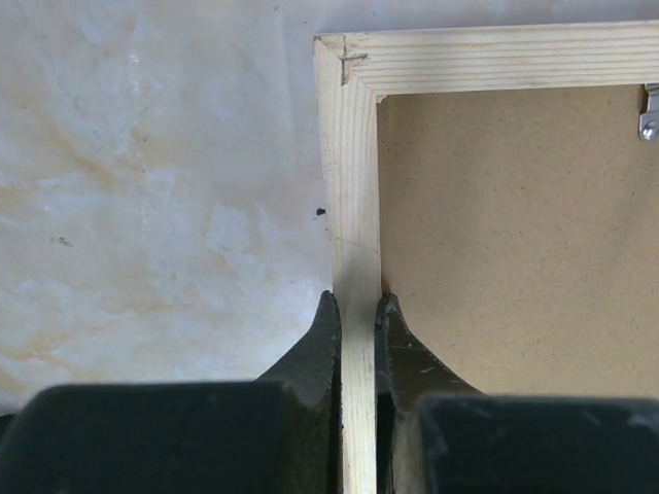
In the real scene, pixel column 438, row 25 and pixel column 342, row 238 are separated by 7cm, point to point.
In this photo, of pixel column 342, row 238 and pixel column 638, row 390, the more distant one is pixel column 638, row 390.
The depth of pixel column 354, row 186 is 13cm.
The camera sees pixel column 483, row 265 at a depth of 15cm.
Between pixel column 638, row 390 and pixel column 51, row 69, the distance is 24cm.
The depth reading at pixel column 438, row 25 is 12cm.
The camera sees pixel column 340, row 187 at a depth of 13cm.
